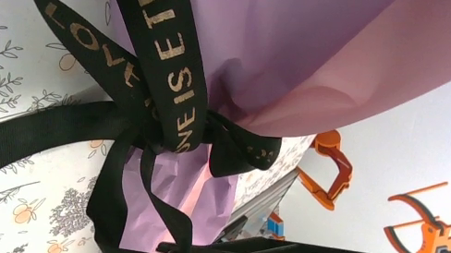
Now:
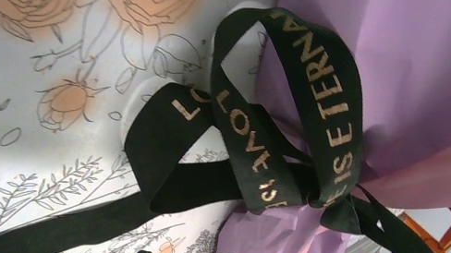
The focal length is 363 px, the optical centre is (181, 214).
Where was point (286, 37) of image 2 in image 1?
out of view
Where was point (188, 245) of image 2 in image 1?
[53, 207]
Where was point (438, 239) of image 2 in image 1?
[327, 190]
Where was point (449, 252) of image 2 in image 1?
[336, 202]
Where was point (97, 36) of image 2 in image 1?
out of view
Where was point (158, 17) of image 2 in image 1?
out of view
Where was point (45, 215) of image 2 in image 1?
out of view
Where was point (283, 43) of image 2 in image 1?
out of view
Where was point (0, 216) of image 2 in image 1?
out of view
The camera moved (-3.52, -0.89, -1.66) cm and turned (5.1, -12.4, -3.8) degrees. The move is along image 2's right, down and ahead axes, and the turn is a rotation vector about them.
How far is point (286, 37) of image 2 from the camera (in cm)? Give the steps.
Same point in image 1: out of view, so can't triangulate
Estimated depth ≈ 13.1 cm
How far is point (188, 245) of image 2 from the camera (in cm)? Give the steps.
Same point in image 1: (53, 207)
Lens distortion: small
Corrected for the turn = (53, 207) rotated by (-5.1, 12.4, 3.8) degrees = (136, 233)
Parallax in x = 136 - 188 = -52 px
Pixels from centre = 136 - 181 = -45 px
Depth = (focal length · move right - pixels from centre · move ahead) / parallax = (363 · (-3.52) - (-45) · (-1.66)) / (-52) = (-1277.76 - 74.7) / (-52) = -1352.46 / (-52) = 26.0 cm
